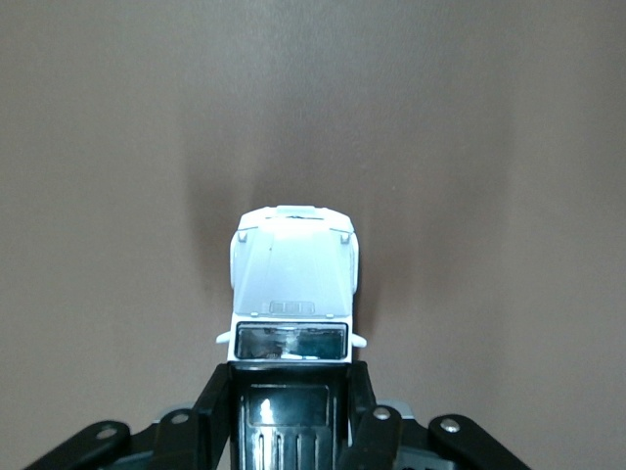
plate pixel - No plate visible
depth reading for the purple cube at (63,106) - Not found
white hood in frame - Yes
